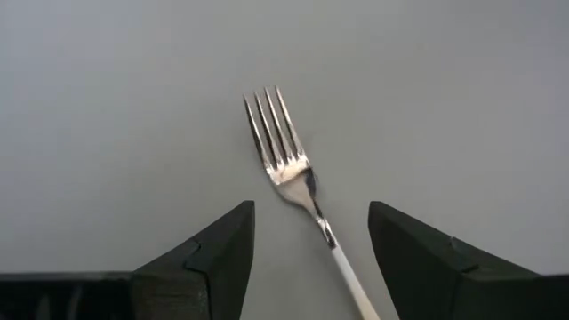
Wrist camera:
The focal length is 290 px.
What about the all-metal fork seen at (x=287, y=167), within 0.01 metres of the jaw tips? Yes or no?
no

